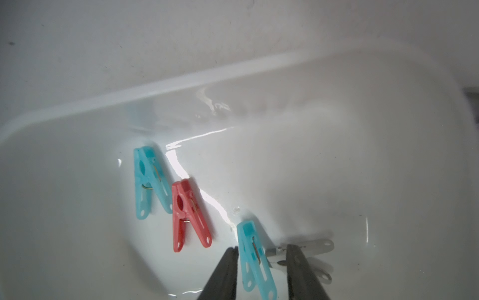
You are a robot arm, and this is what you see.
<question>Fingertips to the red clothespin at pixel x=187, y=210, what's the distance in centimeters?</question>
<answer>7 cm</answer>
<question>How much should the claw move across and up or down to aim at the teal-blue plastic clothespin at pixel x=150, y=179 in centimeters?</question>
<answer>8 cm to the left, 1 cm up</answer>
